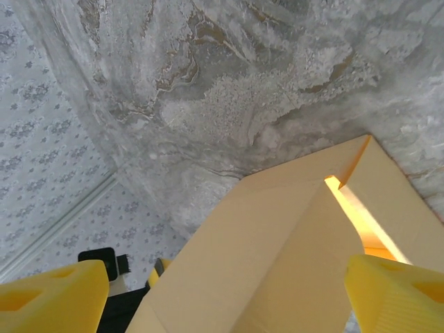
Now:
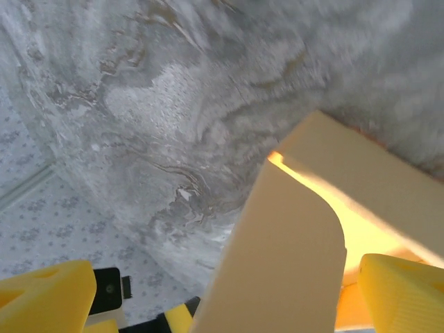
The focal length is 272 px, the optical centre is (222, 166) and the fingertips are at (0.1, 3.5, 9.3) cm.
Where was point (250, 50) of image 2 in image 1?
[297, 59]
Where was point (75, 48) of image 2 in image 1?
[134, 71]
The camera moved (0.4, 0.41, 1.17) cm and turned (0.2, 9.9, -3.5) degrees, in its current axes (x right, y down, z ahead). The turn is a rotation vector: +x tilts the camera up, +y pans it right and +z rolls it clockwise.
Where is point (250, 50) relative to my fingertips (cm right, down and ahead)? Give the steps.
Same point in image 1: (297, 59)
Lens distortion: small
Corrected for the turn = (297, 59) rotated by (-0.2, -9.9, 3.5) degrees = (254, 67)
Shift in y = 67 - 50 = 17 px
Pixels from centre = 67 - 166 = -99 px
Depth = (focal length * move down - pixels from centre * move ahead) / shift = (272 * 0.41 - (-99) * 1.17) / 17 = (111.52 - (-115.83)) / 17 = 227.35 / 17 = 13.4 cm
Right of the camera = (x - centre x) * depth / focal length = (250 - 222) * 13.4 / 272 = 1.4 cm
Down from the camera = (y - centre y) * depth / focal length = (50 - 166) * 13.4 / 272 = -5.7 cm
From the fingertips = (right, down, depth) - fingertips = (1.4, -5.7, 13.4) - (0.1, 3.5, 9.3) = (1.3, -9.2, 4.1) cm
Is that point where the fingertips would close? no
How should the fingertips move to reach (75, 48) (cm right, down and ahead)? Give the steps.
Same point in image 1: (134, 71)
Lens distortion: small, but there's too little parallax to triangulate reliably
Depth by eye: about 24.4 cm
Right of the camera: about -13.4 cm
Down from the camera: about -10.7 cm
From the fingertips = (right, down, depth) - fingertips = (-13.4, -10.7, 24.4) - (0.1, 3.5, 9.3) = (-13.5, -14.2, 15.1) cm
Is that point where the fingertips would close? no
